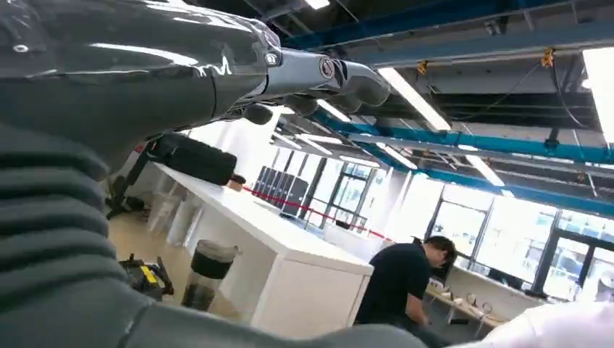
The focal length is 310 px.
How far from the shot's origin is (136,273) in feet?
2.048

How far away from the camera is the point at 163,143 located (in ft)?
3.335

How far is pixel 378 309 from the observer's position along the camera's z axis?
191.7 centimetres
